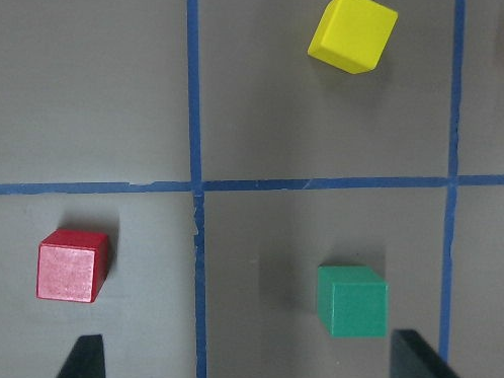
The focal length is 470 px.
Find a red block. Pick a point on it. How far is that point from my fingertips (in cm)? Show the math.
Where the fingertips would meet: pixel (243, 342), depth ≈ 16.0 cm
Red block: pixel (73, 257), depth ≈ 38.8 cm
Forward = object depth − fingertip depth = 38.8 − 16.0 = 22.8 cm
Right of the fingertips ≈ -12.3 cm
Down from the fingertips ≈ 1.2 cm
Distance = √(forward² + right² + down²) = √(22.8² + (-12.3)² + 1.2²) = 25.9 cm
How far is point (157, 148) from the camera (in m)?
0.431
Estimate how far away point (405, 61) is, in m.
0.430
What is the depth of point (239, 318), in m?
0.453
